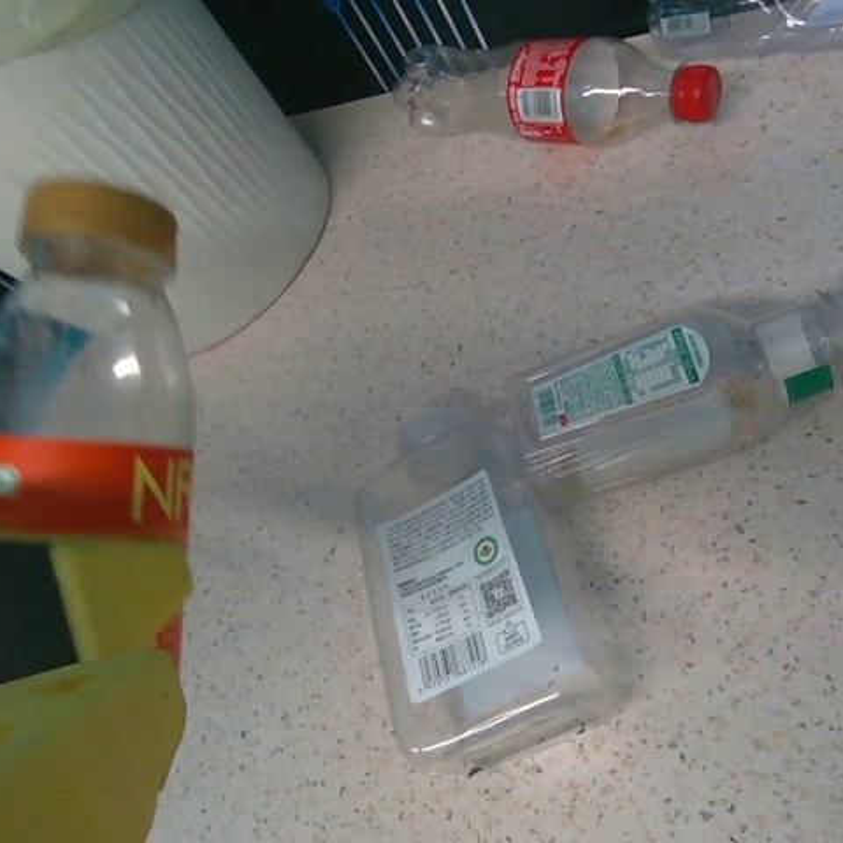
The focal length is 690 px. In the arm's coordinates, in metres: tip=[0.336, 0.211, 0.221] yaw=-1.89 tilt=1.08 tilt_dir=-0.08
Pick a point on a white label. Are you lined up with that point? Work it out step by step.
White label: at (464, 619)
Where the gripper would land, going straight down: (750, 794)
Offset right in the picture ≈ -0.094 m
Offset up in the picture ≈ 0.064 m
Picture right, in the arm's axes = (cos(yaw), sin(yaw)) = (cos(-1.89), sin(-1.89)) = (-0.314, -0.949)
Picture up, in the arm's axes = (-sin(yaw), cos(yaw)) = (0.949, -0.314)
Move = offset right × picture right + offset up × picture up = -0.094 × (-0.314, -0.949) + 0.064 × (0.949, -0.314) = (0.090, 0.069) m
Goal = tip + move = (0.336, 0.211) + (0.090, 0.069) = (0.426, 0.280) m
Length of the move = √(0.090² + 0.069²) = 0.113 m
Lined up (within 0.02 m)? 0.113 ≥ 0.02, so no
